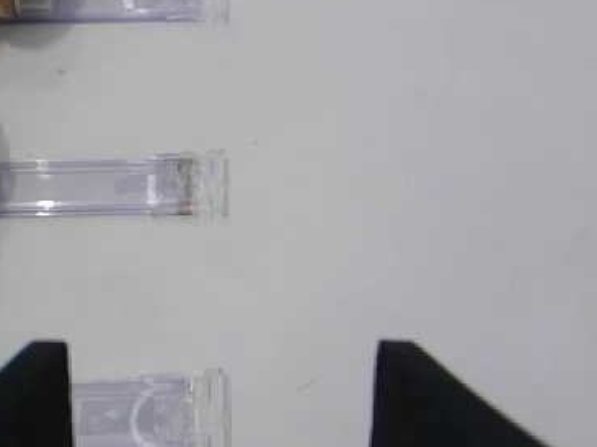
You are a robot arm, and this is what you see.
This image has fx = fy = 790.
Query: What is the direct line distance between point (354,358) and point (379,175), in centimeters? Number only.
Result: 10.2
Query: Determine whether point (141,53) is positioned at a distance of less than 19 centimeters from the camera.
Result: no
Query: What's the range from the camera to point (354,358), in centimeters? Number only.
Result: 32.6
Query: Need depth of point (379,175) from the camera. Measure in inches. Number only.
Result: 15.3
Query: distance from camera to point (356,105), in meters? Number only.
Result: 0.419
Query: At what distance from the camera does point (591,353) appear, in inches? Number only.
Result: 13.4
